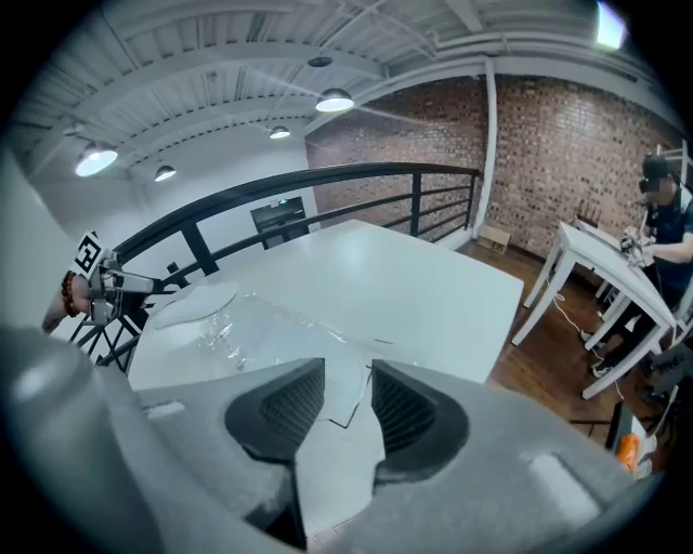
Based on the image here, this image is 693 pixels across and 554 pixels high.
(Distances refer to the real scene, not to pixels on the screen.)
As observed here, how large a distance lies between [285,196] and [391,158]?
3.604 meters

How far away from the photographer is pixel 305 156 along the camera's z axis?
4551mm

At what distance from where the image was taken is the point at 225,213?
3.769 meters

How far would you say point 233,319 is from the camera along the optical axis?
10.42 inches

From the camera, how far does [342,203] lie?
4.507m

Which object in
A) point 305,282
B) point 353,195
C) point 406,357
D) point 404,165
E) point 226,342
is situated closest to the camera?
point 406,357

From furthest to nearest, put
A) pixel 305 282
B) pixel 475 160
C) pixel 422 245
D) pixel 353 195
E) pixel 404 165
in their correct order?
pixel 353 195 > pixel 475 160 > pixel 404 165 > pixel 422 245 > pixel 305 282

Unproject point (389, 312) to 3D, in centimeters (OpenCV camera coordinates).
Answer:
(6.2, 5.3, 24.8)

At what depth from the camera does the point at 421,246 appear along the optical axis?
1.333 feet

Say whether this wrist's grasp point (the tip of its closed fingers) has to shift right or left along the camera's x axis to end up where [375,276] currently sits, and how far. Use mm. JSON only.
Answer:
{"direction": "right", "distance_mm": 59}

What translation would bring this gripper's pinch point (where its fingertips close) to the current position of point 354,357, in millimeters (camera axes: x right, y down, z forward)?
(13, 47, 87)

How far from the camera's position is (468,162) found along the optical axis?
1.686 m

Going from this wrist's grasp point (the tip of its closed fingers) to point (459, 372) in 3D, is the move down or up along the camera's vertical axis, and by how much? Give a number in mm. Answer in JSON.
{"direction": "down", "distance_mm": 57}

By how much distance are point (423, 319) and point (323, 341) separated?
5.87 inches

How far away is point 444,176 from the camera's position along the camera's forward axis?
207.7 centimetres

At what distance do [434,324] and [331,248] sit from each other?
1.088 ft

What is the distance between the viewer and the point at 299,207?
17.338 feet

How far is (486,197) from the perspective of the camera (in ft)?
5.312

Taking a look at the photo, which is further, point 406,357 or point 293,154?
point 293,154

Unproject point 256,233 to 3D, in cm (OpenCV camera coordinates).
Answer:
(-293.7, -141.9, 463.7)

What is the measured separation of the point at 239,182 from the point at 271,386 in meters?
5.459

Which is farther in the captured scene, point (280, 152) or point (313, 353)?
point (280, 152)

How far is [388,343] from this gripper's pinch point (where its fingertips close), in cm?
11.8

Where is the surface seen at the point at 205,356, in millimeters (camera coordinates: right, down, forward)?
(-235, 128, 199)

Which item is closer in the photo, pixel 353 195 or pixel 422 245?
pixel 422 245

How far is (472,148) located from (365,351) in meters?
2.799

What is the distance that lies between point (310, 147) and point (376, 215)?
3.456 metres
